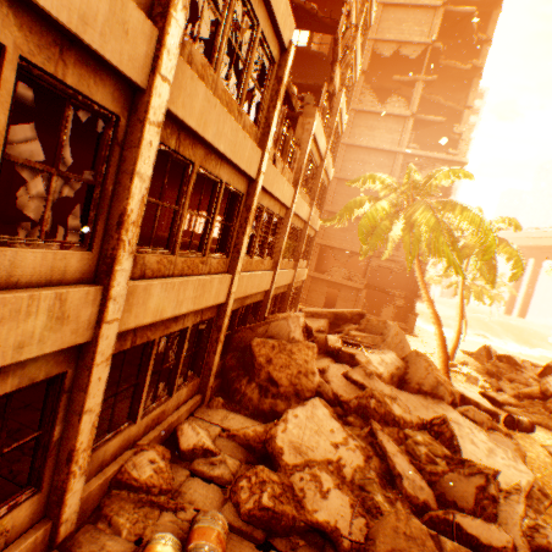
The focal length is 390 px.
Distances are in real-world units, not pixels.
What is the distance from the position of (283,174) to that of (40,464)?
10101 mm

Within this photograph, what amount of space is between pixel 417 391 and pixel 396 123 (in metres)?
29.2

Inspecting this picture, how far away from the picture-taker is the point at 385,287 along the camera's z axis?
4196 cm

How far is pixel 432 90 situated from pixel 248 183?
137 ft

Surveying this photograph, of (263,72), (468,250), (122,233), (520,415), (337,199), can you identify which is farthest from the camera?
(337,199)

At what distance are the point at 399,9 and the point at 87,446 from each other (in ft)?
138

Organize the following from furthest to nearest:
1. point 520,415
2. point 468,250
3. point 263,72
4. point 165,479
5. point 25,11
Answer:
1. point 468,250
2. point 520,415
3. point 263,72
4. point 165,479
5. point 25,11

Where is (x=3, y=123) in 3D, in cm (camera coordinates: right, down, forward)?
(-216, -120, 284)

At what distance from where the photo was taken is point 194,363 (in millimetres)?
9652

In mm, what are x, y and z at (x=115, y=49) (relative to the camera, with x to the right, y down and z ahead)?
(-1594, -2237, 3667)

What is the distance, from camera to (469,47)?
39.6 metres

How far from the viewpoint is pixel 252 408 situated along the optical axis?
997cm

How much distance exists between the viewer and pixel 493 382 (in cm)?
2066

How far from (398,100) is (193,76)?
1375 inches

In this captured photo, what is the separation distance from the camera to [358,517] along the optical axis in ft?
21.7

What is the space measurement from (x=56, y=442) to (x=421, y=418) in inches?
357

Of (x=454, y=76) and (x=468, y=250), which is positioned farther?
(x=454, y=76)

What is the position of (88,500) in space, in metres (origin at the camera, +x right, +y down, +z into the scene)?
(-2.73, 3.25, 5.44)

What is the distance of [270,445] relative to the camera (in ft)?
25.1

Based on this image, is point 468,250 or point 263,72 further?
point 468,250

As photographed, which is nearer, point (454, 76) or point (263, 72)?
point (263, 72)

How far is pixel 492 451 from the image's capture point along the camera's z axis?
454 inches

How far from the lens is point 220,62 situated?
619 centimetres
